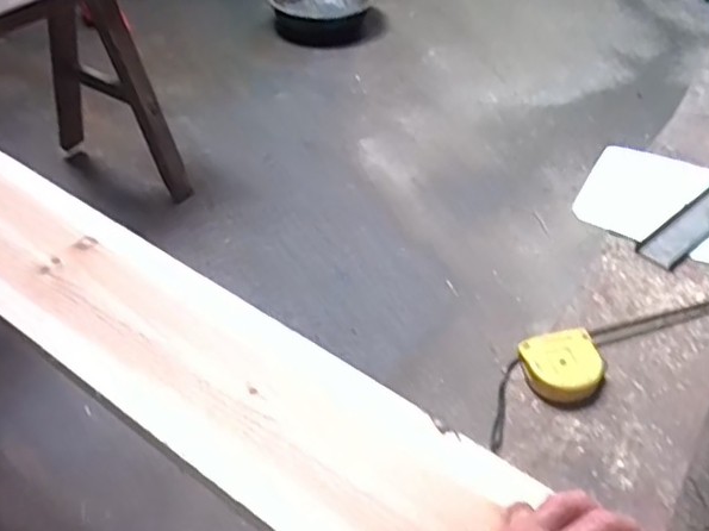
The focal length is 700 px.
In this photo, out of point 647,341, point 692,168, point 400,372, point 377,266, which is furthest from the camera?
point 377,266

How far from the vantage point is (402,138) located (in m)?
1.715

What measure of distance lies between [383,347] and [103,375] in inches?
27.73

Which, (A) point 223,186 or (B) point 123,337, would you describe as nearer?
(B) point 123,337

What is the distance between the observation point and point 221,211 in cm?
144.5

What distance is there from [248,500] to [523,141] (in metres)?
1.328

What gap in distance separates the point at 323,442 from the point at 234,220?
994mm

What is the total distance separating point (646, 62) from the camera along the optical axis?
1.896m

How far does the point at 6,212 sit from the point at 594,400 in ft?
1.739

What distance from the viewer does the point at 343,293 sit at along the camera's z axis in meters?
1.278

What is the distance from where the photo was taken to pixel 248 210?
56.63 inches

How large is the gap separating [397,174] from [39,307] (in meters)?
1.124

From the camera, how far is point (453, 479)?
467mm

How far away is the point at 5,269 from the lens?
0.588m

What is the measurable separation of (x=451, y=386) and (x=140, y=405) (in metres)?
0.710

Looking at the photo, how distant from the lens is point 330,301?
1263 millimetres

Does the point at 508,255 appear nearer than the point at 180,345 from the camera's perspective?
No

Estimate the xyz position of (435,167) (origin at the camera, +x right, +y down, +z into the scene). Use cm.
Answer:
(18.7, -22.7, 161.1)

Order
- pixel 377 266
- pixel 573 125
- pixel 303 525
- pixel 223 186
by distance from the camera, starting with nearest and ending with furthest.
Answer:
1. pixel 303 525
2. pixel 377 266
3. pixel 223 186
4. pixel 573 125

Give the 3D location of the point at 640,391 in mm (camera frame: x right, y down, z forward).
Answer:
(224, 98, 546)

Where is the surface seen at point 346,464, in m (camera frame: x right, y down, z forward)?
(-0.006, 0.135, 0.472)

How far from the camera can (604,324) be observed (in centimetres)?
59.2

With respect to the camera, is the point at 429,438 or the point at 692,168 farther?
the point at 692,168
